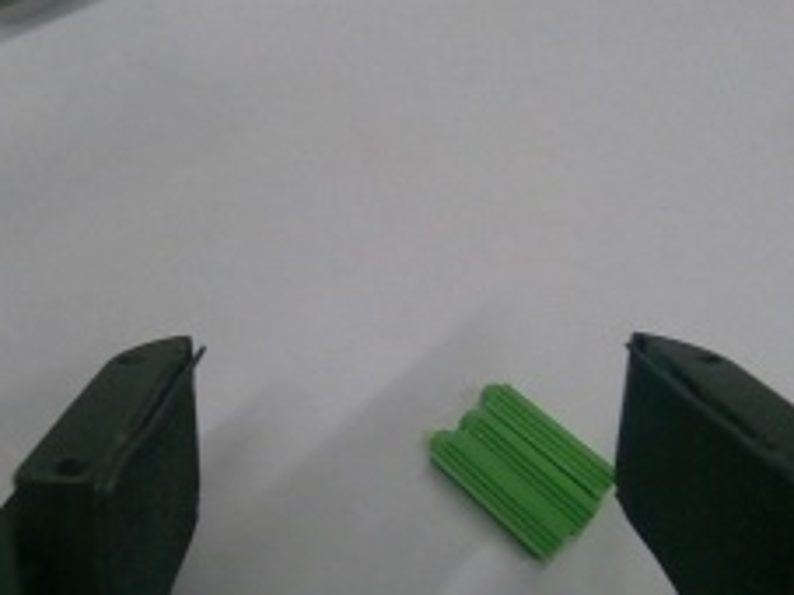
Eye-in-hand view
Depth of the small ribbed green plastic block at (522, 467) from the viewer?
The distance between the lens and the small ribbed green plastic block at (522, 467) is 125 mm.

Would you say the small ribbed green plastic block at (522, 467) is wider than 45 mm?
No

